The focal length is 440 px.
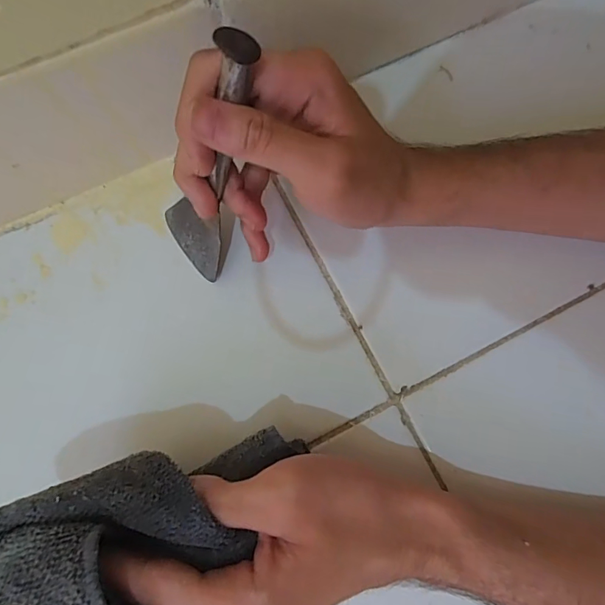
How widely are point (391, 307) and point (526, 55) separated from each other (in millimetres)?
203

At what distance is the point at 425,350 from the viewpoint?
266 mm

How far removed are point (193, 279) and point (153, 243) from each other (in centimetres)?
3.6

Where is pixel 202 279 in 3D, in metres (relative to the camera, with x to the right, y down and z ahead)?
(-0.062, -0.015, 0.274)

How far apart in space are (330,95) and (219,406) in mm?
178

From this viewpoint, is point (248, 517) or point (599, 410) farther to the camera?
point (599, 410)

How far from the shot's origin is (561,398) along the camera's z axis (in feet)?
0.856

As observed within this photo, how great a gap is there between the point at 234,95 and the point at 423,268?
6.17 inches

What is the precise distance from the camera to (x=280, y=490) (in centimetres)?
18.1

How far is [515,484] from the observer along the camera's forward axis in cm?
24.9

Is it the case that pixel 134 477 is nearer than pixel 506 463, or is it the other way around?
pixel 134 477

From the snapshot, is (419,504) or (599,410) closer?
(419,504)

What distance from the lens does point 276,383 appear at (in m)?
0.263

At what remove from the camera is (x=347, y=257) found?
0.274 metres

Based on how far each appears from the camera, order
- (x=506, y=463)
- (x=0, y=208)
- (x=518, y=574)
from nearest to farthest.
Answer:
(x=518, y=574), (x=506, y=463), (x=0, y=208)

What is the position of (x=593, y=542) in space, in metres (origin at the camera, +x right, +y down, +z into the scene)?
(0.133, 0.109, 0.206)

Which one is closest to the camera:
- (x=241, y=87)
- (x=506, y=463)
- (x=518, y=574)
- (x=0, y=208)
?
(x=241, y=87)

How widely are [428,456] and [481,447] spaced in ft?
0.102

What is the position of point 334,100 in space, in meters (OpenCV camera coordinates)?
(0.014, -0.086, 0.185)

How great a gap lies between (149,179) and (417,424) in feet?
0.742

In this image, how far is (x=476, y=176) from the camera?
21.9cm

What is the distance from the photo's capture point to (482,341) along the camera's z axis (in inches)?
10.46

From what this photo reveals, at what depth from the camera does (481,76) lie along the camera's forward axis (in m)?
0.297
